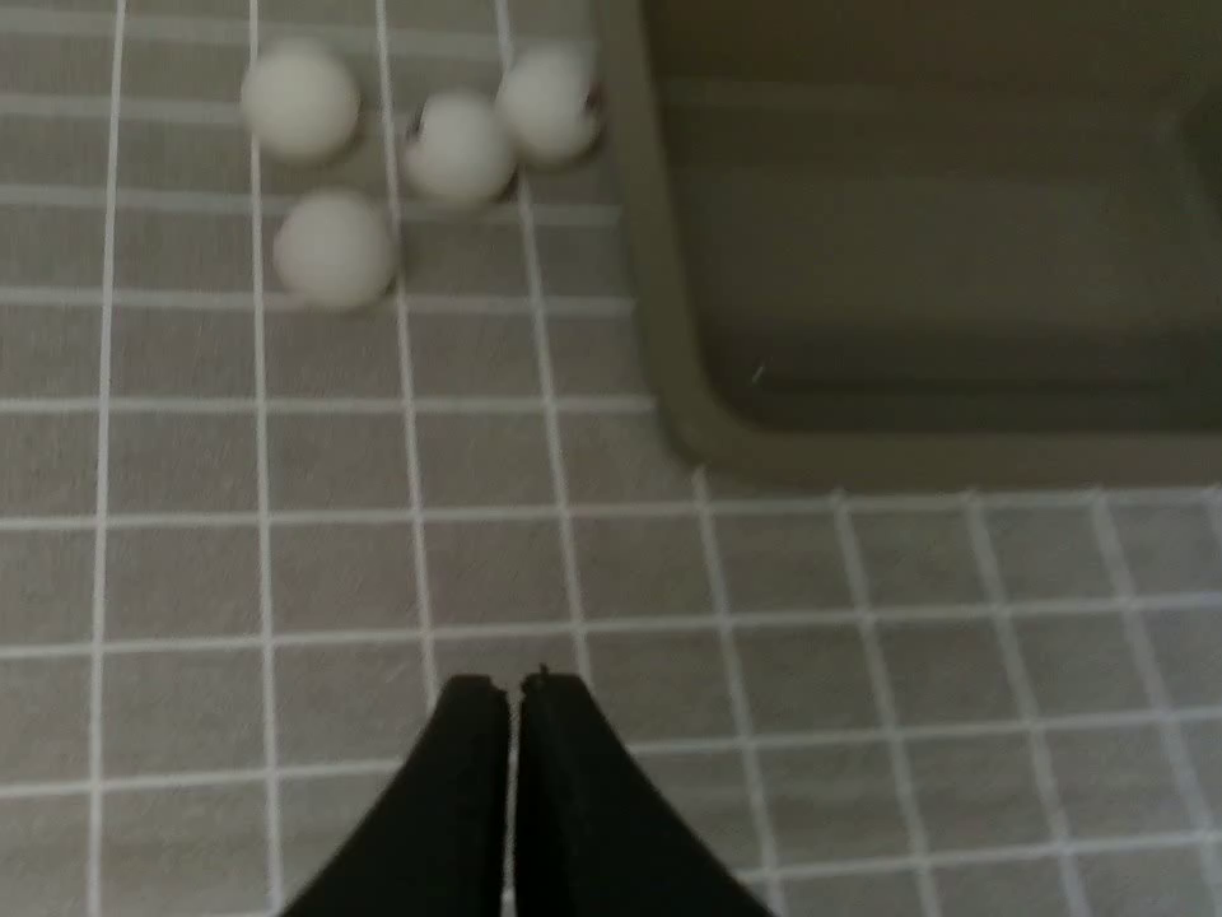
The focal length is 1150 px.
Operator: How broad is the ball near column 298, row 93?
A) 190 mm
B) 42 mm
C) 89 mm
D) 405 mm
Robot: B)
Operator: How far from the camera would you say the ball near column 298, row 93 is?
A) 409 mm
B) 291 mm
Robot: A)
